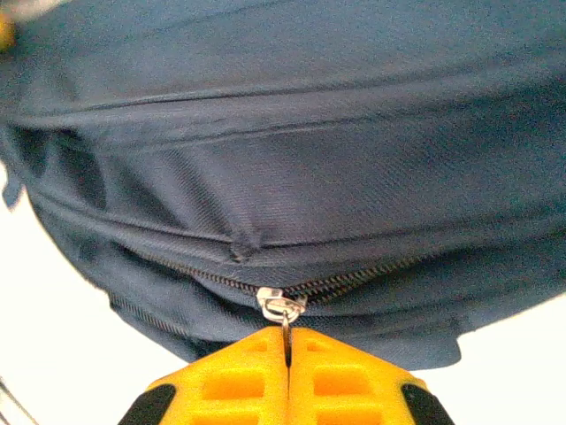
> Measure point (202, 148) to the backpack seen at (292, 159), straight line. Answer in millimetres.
52 mm
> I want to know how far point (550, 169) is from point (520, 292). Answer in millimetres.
49 mm
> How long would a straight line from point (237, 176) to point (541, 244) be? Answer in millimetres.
134 mm
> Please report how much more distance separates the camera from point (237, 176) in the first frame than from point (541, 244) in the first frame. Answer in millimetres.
42 mm
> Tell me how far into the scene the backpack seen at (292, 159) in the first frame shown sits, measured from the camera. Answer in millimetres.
164 mm
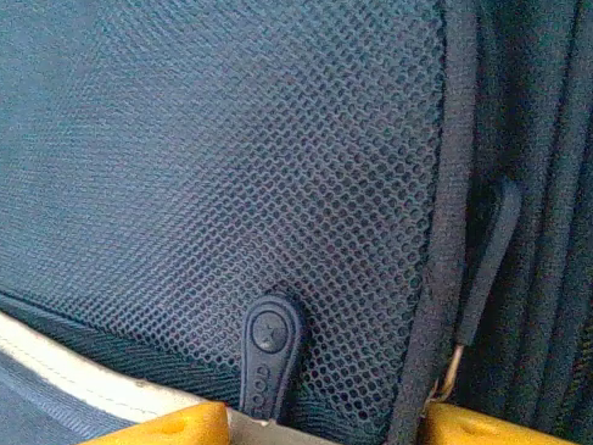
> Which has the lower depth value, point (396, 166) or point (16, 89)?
point (396, 166)
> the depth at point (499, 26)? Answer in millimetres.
79 mm
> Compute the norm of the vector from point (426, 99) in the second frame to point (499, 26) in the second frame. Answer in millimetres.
22 mm
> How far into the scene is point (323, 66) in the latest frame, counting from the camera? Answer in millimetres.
81 mm
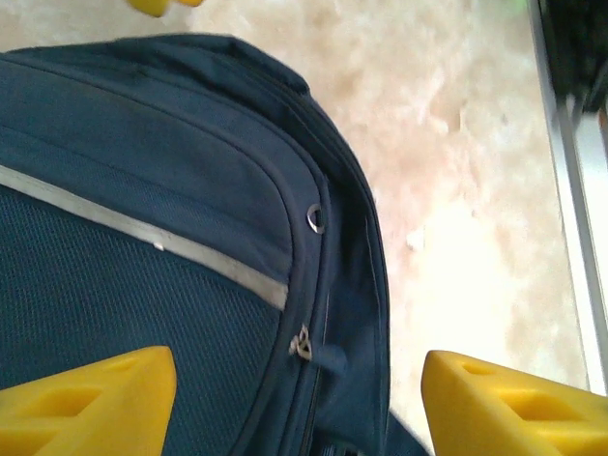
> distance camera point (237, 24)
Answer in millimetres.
315 mm
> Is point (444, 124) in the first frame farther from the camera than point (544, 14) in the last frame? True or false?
false
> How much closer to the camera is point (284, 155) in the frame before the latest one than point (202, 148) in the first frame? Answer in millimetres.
98 mm
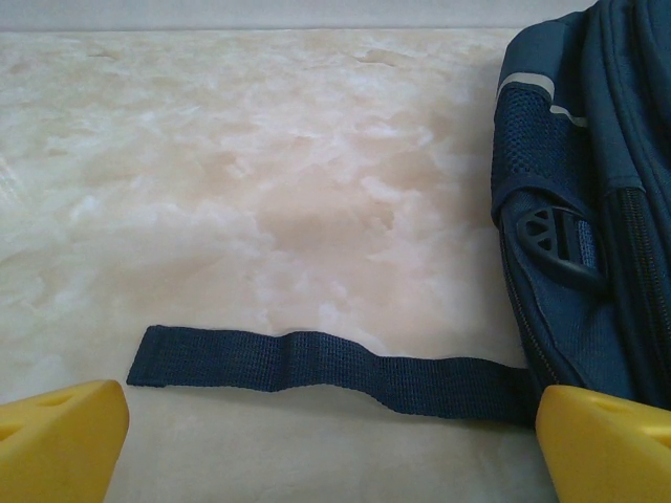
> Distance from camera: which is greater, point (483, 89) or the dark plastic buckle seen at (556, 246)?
point (483, 89)
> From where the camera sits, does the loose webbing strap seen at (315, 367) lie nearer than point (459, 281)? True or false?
true
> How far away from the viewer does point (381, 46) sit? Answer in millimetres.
349 mm
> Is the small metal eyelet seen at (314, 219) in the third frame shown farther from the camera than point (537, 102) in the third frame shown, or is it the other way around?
point (537, 102) in the third frame shown
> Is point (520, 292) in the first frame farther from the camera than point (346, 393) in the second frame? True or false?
true
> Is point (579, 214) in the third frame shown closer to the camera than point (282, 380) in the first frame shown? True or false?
false
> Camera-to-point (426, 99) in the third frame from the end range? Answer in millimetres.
72 mm
